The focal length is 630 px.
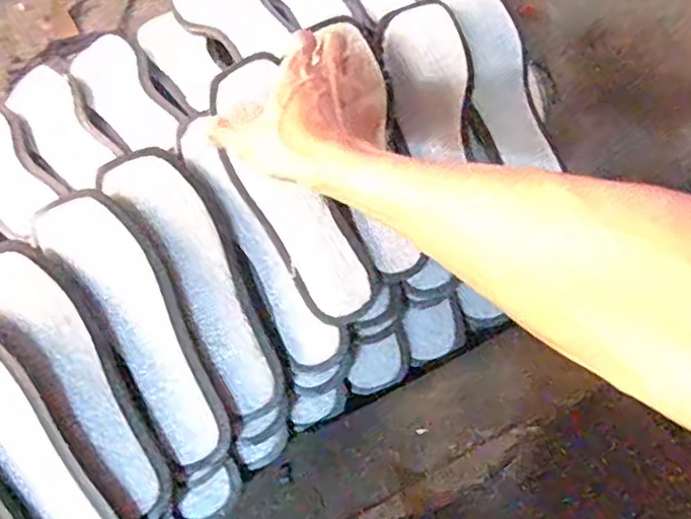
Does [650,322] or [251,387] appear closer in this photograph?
[650,322]

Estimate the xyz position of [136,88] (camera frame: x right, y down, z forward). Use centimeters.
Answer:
(-21.3, -17.3, 63.8)

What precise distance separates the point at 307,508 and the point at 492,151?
358 millimetres

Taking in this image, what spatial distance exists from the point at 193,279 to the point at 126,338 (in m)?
0.07

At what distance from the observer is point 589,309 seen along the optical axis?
255mm

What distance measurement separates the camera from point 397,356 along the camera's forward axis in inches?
22.43

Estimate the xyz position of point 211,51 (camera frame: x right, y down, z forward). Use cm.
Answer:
(-13.9, -21.6, 65.3)

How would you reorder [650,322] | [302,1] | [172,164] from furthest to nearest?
[302,1]
[172,164]
[650,322]

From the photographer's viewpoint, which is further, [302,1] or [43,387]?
[302,1]

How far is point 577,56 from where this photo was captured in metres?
0.91

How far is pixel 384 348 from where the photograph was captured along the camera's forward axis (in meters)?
0.57

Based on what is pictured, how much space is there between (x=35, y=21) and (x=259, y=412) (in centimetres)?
63.9

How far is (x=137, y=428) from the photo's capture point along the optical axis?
0.49 m

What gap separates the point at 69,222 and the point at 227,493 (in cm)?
26.1

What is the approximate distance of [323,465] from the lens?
54.8 cm

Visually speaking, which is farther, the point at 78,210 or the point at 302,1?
the point at 302,1

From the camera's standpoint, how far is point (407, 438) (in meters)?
0.55

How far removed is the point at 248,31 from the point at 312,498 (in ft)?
1.47

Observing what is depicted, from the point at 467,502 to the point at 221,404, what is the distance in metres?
0.21

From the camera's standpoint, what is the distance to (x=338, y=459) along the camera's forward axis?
54.8 centimetres

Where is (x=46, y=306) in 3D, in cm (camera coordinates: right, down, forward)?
(-23.5, 3.7, 49.2)

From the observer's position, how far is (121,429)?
48.7 cm

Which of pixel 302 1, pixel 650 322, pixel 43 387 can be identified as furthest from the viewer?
pixel 302 1
